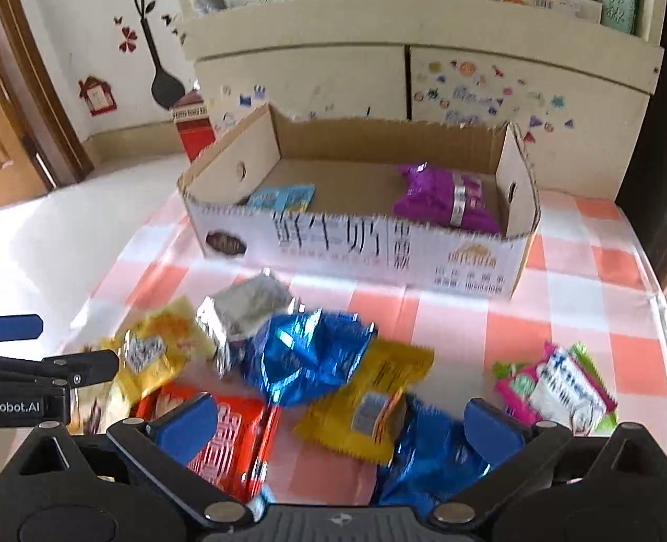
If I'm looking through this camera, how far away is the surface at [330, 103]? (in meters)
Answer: about 0.416 meters
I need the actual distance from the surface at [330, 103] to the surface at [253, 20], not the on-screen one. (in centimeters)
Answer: about 13.4 centimeters
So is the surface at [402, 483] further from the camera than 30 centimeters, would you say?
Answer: no
